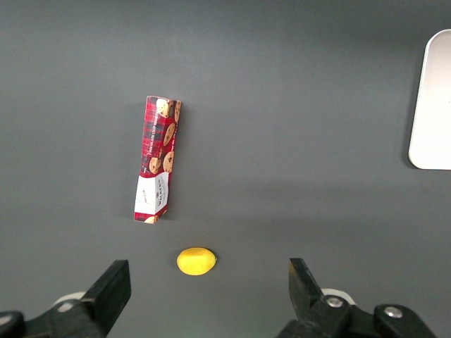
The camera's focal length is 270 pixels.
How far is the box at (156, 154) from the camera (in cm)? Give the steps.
Physical size ≈ 22.4 cm
Edge pixels: (148, 222), (164, 97)
Size in the image = sqrt((164 - 148)^2 + (222 - 97)^2) = 126 px
Distance = focal length * physical size / size in the image = 270 * 22.4 / 126 = 48.0 cm
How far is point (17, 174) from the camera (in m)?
0.556
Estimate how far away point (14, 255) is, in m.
0.593
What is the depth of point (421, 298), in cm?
63.3
